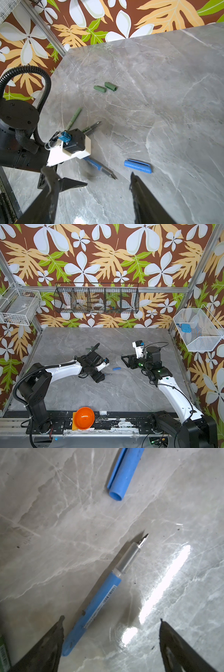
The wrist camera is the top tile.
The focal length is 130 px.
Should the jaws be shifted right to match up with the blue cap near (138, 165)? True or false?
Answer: True.
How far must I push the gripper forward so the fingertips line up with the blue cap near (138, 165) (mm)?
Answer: 132 millimetres.
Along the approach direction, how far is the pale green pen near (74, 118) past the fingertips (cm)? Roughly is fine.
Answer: 34 centimetres.
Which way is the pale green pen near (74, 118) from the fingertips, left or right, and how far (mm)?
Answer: Left by 63 millimetres.
